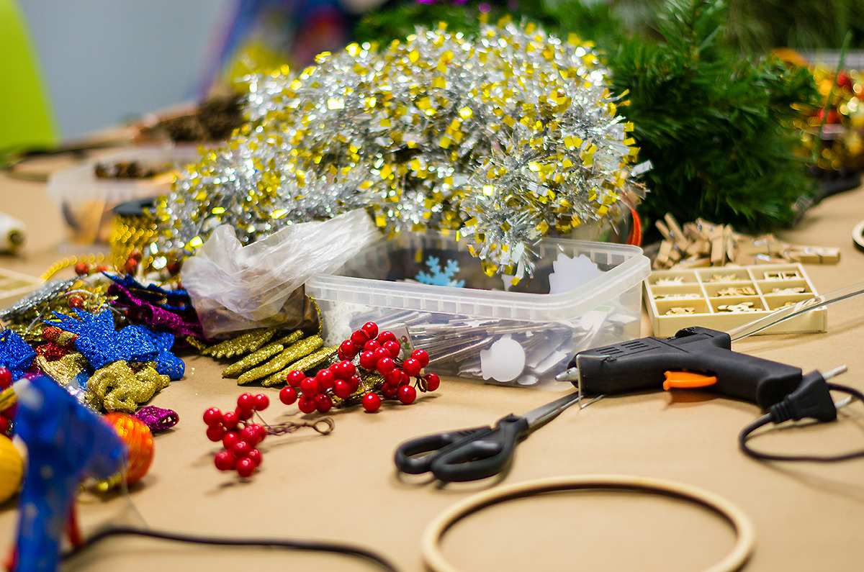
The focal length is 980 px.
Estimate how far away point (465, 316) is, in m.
0.69
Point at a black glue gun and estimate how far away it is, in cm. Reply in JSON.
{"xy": [682, 367], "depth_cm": 63.6}
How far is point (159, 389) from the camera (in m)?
0.70
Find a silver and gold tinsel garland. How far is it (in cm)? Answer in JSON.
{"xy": [420, 146], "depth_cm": 76.1}
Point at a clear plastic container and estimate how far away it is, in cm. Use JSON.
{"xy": [487, 306], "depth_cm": 66.9}
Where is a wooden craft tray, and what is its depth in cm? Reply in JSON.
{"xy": [729, 295], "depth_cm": 75.7}
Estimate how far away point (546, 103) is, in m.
0.72
